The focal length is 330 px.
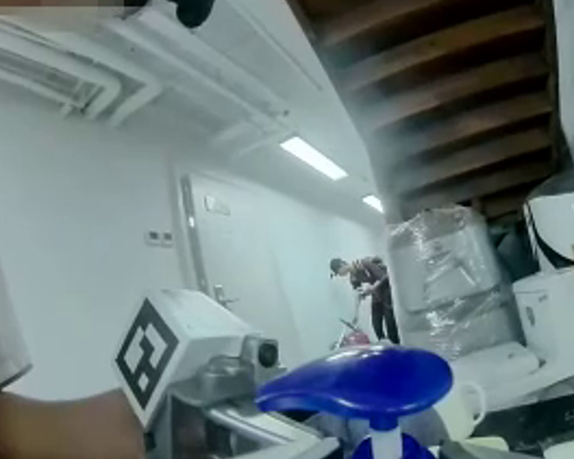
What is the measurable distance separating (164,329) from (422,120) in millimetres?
2124

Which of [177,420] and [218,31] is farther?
[218,31]

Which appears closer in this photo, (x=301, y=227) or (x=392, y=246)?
(x=392, y=246)

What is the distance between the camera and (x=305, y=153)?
3105 mm

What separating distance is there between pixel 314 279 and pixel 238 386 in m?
3.39

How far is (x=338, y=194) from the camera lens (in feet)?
14.71

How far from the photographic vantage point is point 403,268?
142.5cm

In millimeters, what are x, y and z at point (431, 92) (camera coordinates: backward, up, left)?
(-1754, 831, -790)

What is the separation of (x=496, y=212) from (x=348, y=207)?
2.72 metres

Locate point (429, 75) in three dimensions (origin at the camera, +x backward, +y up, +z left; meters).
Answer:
(-1.722, 0.922, -0.761)

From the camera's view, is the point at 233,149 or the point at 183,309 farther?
the point at 233,149

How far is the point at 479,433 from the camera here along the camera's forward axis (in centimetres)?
32.6

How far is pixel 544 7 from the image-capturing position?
1194 mm

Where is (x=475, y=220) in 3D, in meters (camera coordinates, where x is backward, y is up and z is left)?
(-1.290, 0.059, -0.814)

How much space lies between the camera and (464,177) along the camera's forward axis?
2.15 meters

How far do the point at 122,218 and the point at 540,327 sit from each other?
219.5 centimetres

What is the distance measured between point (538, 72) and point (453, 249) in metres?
1.22

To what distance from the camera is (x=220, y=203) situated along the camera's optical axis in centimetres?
274.6

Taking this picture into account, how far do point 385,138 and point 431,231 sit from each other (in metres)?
0.99

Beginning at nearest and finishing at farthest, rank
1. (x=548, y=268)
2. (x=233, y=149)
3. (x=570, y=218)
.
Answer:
(x=570, y=218)
(x=548, y=268)
(x=233, y=149)

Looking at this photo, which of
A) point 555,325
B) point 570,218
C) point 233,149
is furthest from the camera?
point 233,149

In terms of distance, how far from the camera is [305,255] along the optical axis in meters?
3.56

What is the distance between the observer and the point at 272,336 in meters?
2.66
